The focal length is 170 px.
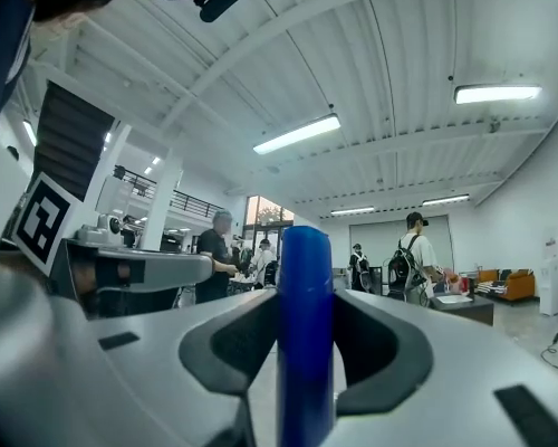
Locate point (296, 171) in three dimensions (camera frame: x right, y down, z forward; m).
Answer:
(0.305, -0.947, 2.973)

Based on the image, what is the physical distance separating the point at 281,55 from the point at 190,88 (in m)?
1.16

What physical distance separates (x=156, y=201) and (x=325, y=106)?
8.364 feet

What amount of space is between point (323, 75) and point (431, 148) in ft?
7.27

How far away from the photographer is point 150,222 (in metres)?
2.03

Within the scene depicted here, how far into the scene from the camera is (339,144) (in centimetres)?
236.9

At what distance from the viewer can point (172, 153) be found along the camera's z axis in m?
2.30

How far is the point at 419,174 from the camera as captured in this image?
9.098 feet

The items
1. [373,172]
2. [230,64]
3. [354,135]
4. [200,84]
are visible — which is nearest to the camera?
[230,64]

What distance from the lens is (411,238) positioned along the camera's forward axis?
143.4cm

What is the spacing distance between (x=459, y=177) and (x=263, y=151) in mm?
4324

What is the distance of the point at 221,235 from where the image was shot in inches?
70.56

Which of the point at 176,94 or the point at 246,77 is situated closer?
the point at 246,77

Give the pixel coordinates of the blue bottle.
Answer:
[305, 342]

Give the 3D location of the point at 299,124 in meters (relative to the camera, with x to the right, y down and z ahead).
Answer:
(0.259, -1.365, 2.086)

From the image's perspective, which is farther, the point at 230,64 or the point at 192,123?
the point at 192,123

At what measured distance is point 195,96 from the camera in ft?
5.14

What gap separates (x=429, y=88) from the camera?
3.533ft
